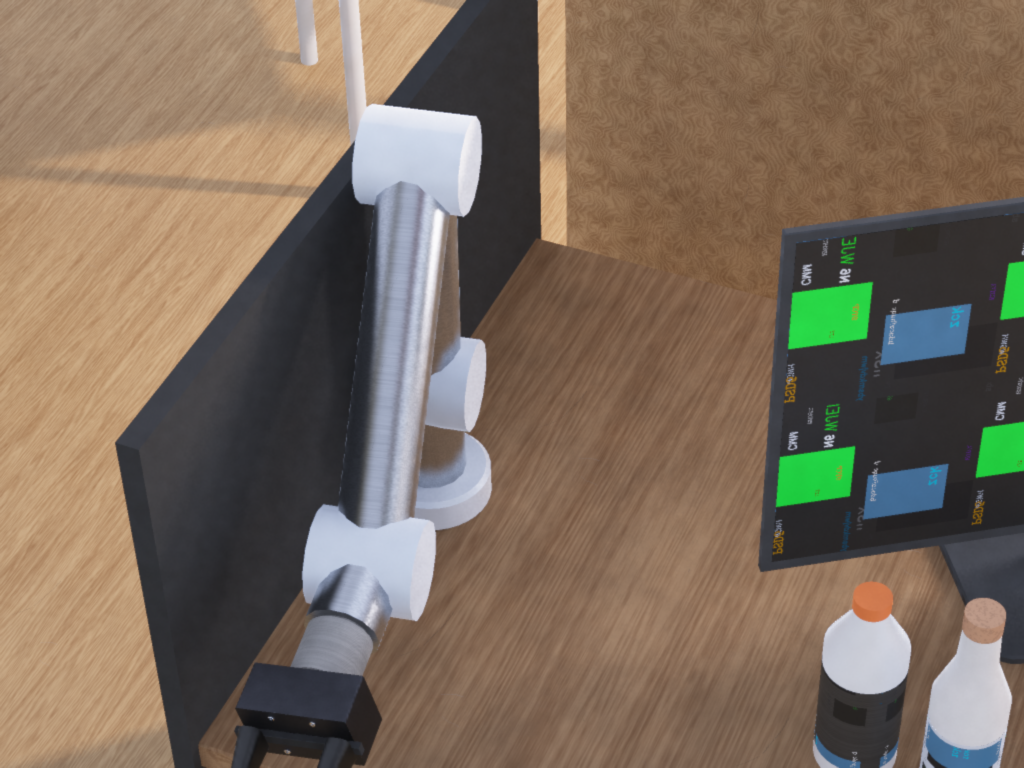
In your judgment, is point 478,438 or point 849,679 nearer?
point 849,679

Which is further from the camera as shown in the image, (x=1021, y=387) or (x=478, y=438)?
(x=478, y=438)

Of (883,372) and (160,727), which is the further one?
(160,727)

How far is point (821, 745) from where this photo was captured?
1.918 meters

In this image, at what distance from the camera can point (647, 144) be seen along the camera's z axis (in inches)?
97.23

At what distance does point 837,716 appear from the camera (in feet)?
6.159

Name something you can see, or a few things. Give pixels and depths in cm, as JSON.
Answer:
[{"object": "bottle", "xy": [970, 696], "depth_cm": 177.7}]

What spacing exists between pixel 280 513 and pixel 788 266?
49.9 centimetres

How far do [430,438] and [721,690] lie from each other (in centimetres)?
33.5

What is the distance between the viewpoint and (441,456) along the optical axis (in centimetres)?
210.6

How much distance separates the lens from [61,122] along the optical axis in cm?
383.5

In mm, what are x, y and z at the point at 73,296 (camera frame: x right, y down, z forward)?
(-644, -129, 3516)

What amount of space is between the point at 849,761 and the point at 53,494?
1.587 metres

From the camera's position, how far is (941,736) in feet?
5.938

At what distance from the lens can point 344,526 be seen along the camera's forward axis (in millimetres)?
1871

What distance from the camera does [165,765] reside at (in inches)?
113.00

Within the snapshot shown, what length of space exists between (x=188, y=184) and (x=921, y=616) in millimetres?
1931

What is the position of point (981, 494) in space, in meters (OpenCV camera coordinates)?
(0.388, 0.091, 1.978)
